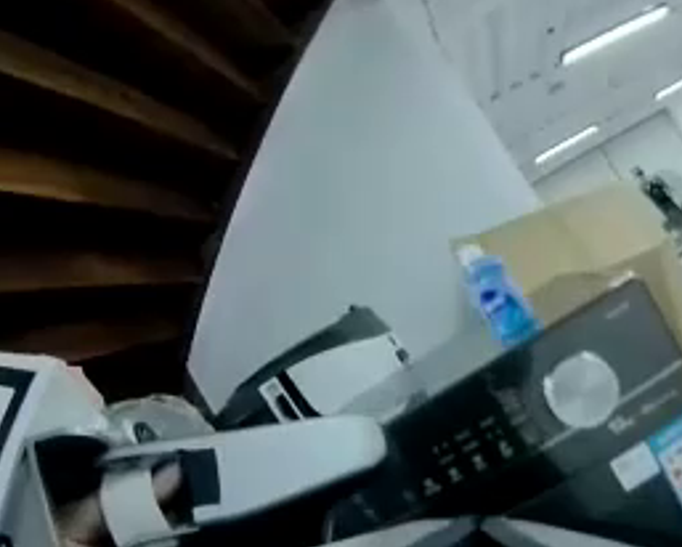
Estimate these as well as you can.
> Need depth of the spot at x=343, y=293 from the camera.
about 1.73 m
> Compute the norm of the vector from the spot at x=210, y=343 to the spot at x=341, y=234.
about 0.77 m
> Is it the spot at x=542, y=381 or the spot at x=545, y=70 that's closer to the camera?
the spot at x=542, y=381
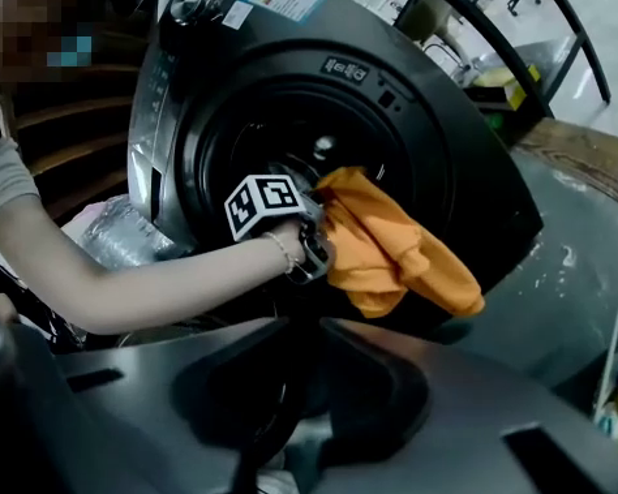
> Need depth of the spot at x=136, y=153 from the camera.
about 0.30 m
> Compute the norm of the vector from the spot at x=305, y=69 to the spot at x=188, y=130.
about 0.21 m
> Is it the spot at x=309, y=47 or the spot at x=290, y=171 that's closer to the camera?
the spot at x=309, y=47
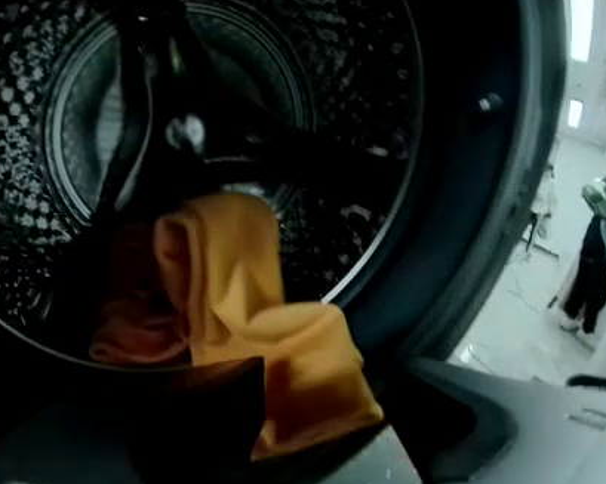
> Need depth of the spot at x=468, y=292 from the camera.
about 0.16 m
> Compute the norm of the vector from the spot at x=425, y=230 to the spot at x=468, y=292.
about 0.07 m
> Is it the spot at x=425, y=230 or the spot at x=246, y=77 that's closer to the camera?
the spot at x=425, y=230
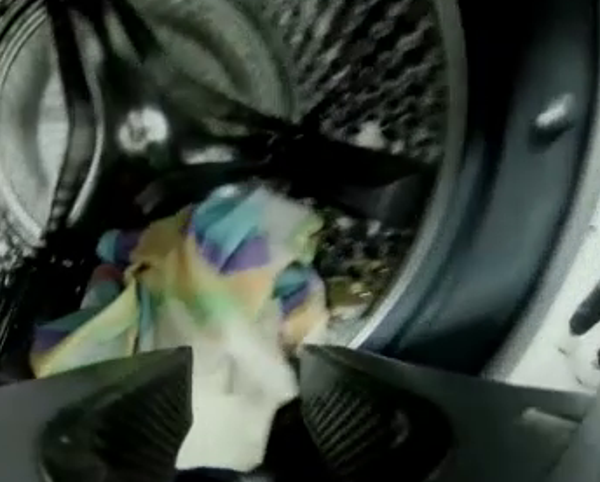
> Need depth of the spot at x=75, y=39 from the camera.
about 0.22 m
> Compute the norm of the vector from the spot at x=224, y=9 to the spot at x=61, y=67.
about 0.27 m
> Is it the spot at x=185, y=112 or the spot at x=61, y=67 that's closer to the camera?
the spot at x=61, y=67
